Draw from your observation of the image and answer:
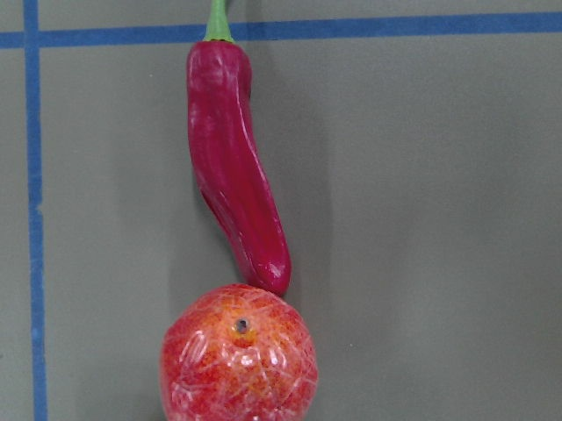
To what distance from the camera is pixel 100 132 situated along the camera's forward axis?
0.248 metres

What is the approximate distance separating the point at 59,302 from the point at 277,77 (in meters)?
0.198

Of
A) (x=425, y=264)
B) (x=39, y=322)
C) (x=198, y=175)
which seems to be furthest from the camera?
(x=39, y=322)

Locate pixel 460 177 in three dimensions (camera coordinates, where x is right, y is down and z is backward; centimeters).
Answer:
(9.7, -1.7, -22.0)

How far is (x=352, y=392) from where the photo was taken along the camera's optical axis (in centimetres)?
23.8

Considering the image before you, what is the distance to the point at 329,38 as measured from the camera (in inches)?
8.79

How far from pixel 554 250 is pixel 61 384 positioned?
0.311 m

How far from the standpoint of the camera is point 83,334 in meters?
0.262

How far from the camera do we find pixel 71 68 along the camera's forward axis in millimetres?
247

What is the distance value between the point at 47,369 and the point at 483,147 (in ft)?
0.992

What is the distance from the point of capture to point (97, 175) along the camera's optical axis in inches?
9.86

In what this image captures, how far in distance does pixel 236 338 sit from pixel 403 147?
0.133 metres

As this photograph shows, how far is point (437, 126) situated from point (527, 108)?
0.150 feet

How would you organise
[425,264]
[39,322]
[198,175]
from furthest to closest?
[39,322] → [425,264] → [198,175]

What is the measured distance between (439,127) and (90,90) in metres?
0.205

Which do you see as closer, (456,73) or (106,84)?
(456,73)

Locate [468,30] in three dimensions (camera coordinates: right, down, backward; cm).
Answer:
(9.9, -9.4, -21.3)

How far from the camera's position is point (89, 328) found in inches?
10.26

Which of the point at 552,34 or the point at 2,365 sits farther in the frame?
the point at 2,365

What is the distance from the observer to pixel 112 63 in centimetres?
24.3

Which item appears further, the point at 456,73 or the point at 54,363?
the point at 54,363

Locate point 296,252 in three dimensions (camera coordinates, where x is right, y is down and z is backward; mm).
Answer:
(9, 25, -236)

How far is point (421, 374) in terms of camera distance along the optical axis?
23.1cm
